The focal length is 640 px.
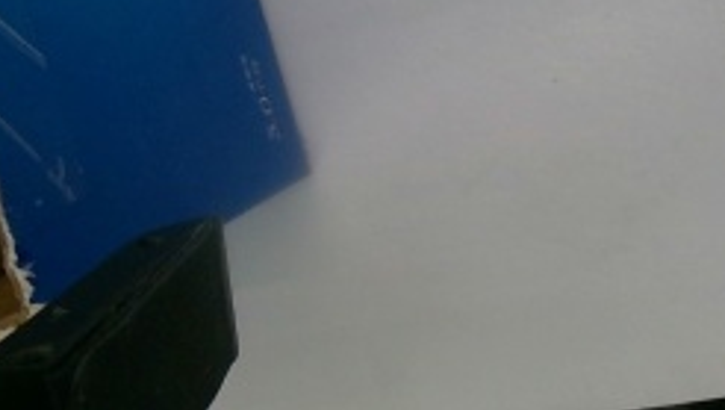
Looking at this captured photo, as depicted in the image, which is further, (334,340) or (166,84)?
(334,340)

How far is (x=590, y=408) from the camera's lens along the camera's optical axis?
27.9cm

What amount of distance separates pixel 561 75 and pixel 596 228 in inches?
2.62

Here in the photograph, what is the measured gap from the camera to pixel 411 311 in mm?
287

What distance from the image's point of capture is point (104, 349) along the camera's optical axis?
0.235 feet

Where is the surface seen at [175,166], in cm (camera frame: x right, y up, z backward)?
(-5.0, 1.0, -18.1)

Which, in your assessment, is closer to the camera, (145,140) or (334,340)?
(145,140)

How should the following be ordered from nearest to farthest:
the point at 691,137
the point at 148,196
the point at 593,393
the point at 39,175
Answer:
the point at 39,175
the point at 148,196
the point at 691,137
the point at 593,393

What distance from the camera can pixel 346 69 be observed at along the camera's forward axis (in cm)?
26.8

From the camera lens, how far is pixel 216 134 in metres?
0.208

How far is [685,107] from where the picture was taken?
242 millimetres

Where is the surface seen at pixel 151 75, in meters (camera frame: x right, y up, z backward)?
(-0.055, 0.035, -0.178)

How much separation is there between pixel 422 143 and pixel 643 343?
0.132 m

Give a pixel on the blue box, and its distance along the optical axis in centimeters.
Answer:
(125,39), 17.0 centimeters

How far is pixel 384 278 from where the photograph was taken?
286 millimetres

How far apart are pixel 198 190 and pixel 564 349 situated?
0.175m

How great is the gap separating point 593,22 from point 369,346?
171mm

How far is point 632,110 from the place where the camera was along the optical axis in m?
0.247
